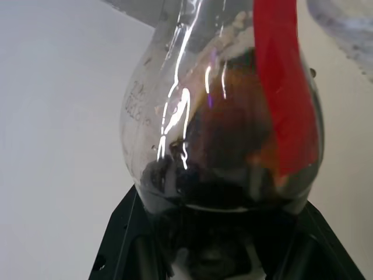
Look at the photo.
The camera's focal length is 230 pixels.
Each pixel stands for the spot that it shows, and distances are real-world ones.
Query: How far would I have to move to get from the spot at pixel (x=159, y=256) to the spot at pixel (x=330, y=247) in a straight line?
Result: 0.049 m
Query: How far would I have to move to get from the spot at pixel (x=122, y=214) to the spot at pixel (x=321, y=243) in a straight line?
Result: 0.058 m
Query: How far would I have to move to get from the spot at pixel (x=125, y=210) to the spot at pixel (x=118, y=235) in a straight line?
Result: 0.008 m
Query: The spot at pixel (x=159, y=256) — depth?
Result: 0.069 m
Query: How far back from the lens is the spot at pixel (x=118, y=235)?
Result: 0.064 m
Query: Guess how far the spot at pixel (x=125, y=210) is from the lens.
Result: 0.070 m
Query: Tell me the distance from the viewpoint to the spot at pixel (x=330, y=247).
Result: 0.064 m
